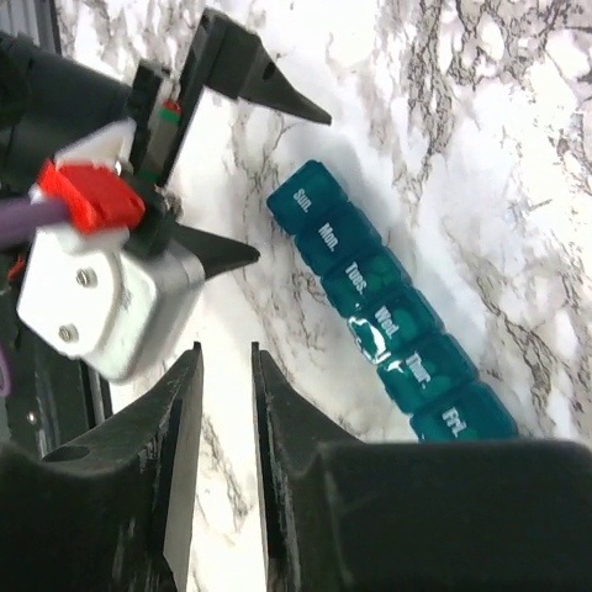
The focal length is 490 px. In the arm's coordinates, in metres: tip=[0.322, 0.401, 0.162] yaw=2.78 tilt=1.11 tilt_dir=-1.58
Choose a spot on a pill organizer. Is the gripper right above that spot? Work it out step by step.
Pill organizer: at (428, 375)
Spot straight below the gripper: (369, 360)
Offset right in the picture ≈ 0.028 m
Offset up in the picture ≈ -0.007 m
Picture right, in the arm's axes = (cos(yaw), sin(yaw)) = (cos(2.78), sin(2.78)) = (-0.935, 0.354)
Picture up, in the arm's axes = (-sin(yaw), cos(yaw)) = (-0.354, -0.935)
Move = offset right × picture right + offset up × picture up = 0.028 × (-0.935, 0.354) + (-0.007) × (-0.354, -0.935) = (-0.024, 0.016) m
Target = tip + move = (0.322, 0.401) + (-0.024, 0.016) = (0.298, 0.417) m
Distance to move = √((-0.024)² + 0.016²) = 0.029 m
Lined up (within 0.02 m)? 0.029 ≥ 0.02, so no
